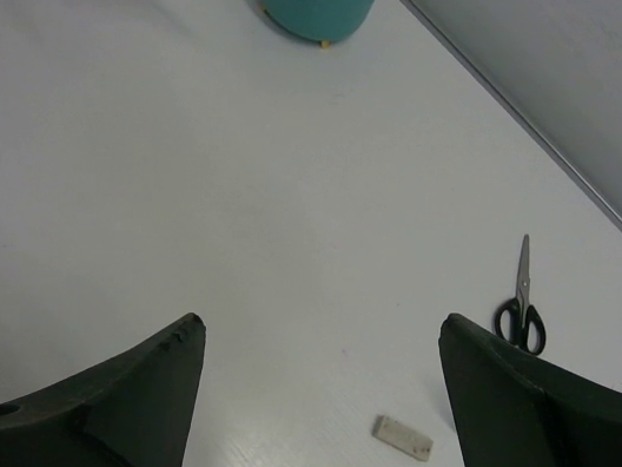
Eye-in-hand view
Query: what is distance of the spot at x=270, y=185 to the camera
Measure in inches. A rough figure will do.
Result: roughly 19 in
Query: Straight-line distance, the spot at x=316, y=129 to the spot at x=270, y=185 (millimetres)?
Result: roughly 100 mm
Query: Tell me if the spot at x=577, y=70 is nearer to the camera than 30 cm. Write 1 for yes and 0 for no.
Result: 0
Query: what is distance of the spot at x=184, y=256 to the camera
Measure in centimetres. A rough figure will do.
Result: roughly 43 cm
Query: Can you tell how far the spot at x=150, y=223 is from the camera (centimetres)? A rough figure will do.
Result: roughly 44 cm
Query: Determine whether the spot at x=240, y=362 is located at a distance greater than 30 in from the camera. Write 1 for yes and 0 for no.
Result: 0
